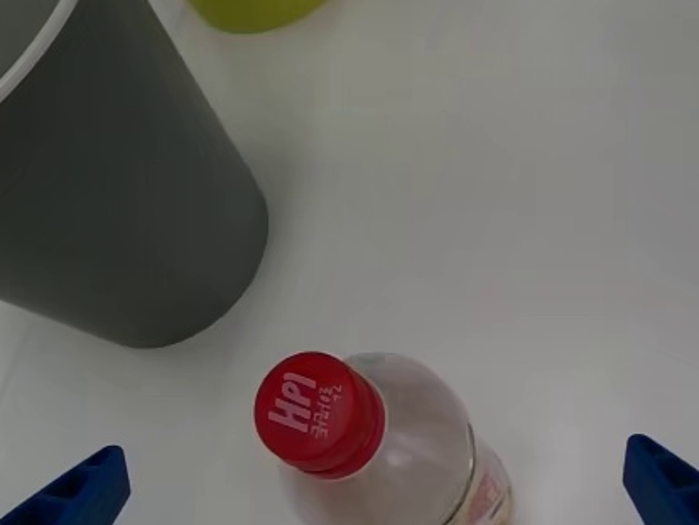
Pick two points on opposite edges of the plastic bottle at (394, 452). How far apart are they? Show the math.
Real size ~ 6.3 cm
Endpoints: (294, 502), (467, 416)
Apparent size = sqrt((467 - 294)**2 + (502 - 416)**2) = 193 px
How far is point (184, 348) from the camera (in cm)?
44.0
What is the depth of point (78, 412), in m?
0.443
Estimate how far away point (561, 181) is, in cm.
40.7
